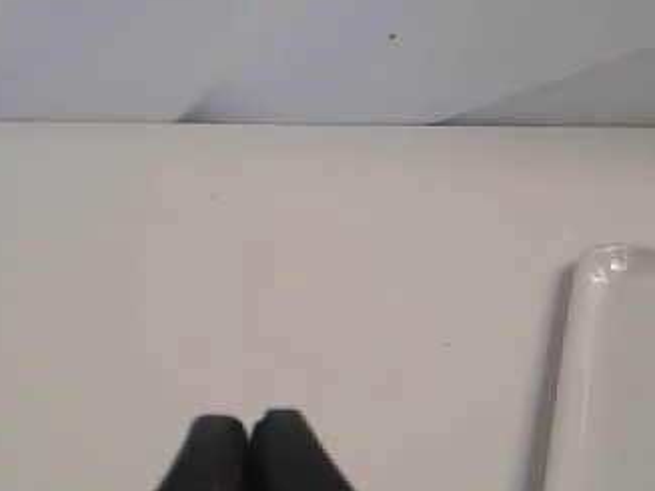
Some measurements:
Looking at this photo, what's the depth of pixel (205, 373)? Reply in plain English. I'd say 46.3 cm.
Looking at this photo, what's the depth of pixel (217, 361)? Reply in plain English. I'd say 47.2 cm.
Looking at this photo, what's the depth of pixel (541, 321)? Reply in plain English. I'd say 51.1 cm.
